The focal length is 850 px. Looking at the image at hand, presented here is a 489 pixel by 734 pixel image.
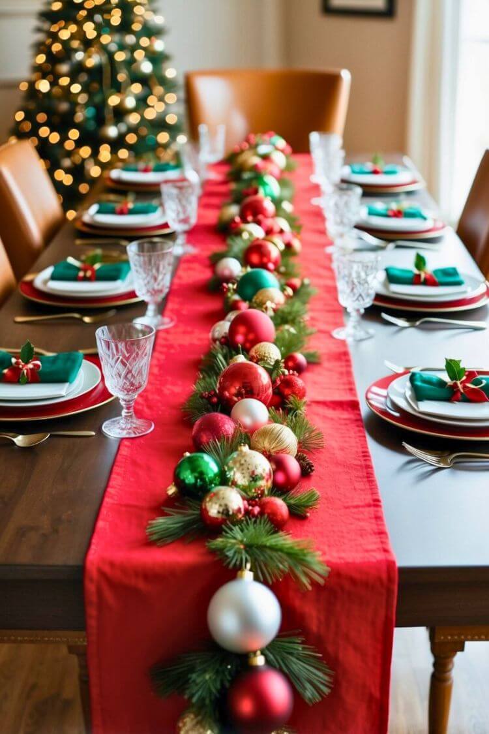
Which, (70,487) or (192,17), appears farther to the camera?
(192,17)

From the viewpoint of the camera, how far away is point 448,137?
384cm

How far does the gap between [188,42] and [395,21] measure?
1.20m

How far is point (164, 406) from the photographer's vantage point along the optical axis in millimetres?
1249

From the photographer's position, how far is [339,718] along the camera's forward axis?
90cm

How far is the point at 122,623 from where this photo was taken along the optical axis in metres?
0.90

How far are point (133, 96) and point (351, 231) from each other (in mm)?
2440

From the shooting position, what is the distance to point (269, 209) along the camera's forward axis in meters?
1.96

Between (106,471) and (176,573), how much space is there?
0.24 metres

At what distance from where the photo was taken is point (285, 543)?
86cm

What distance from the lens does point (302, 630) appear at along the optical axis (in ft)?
2.92

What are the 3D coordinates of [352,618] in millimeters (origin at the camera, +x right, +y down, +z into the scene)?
(112, 261, 884)

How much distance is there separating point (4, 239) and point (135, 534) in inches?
60.6

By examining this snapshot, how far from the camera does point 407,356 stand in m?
1.39

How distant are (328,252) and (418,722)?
3.36 feet

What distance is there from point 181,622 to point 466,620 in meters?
0.30

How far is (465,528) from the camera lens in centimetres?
93

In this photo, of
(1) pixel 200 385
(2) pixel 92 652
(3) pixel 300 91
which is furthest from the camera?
(3) pixel 300 91

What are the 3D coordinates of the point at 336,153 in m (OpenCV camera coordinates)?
(0.25, -0.58, 2.33)

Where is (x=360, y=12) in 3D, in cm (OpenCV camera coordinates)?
(60, -184, 441)

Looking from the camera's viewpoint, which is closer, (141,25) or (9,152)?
(9,152)

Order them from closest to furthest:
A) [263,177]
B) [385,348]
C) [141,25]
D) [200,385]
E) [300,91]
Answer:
[200,385] → [385,348] → [263,177] → [300,91] → [141,25]

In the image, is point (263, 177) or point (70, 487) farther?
point (263, 177)
